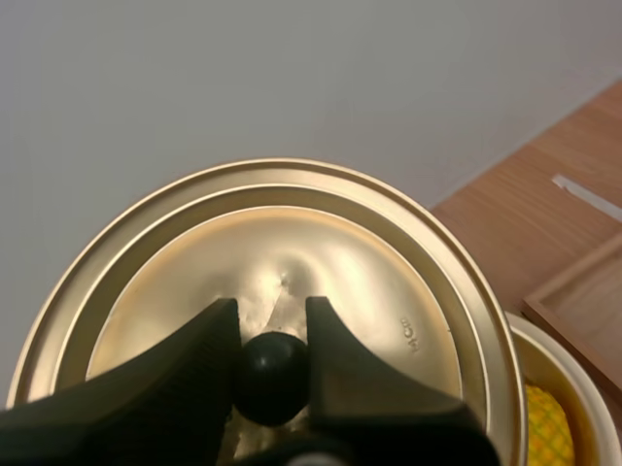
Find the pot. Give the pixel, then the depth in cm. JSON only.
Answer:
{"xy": [560, 365], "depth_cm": 22.6}

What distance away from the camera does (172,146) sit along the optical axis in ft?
0.835

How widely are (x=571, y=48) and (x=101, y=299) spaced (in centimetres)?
47.2

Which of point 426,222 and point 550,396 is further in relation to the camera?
point 550,396

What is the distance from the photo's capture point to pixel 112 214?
0.265 meters

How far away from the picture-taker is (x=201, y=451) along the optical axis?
91 mm

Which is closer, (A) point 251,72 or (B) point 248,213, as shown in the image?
(B) point 248,213

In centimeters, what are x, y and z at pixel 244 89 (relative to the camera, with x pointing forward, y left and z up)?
(25.4, 5.0, 9.6)

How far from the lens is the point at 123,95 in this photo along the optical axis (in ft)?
0.727

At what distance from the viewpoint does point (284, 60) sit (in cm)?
25.5

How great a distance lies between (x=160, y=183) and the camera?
0.267 meters

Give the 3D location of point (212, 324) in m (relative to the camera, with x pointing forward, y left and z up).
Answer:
(0.103, 0.029, -0.025)

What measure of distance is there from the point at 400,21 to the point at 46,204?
27.6 centimetres

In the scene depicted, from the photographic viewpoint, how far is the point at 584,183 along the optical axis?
364 millimetres

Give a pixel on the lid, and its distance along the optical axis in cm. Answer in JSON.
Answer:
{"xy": [375, 258], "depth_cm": 14.8}

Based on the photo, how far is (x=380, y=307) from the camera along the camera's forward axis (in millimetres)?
143

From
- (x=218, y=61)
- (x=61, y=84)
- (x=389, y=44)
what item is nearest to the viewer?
(x=61, y=84)

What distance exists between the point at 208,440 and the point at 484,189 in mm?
384

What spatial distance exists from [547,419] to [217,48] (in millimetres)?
293
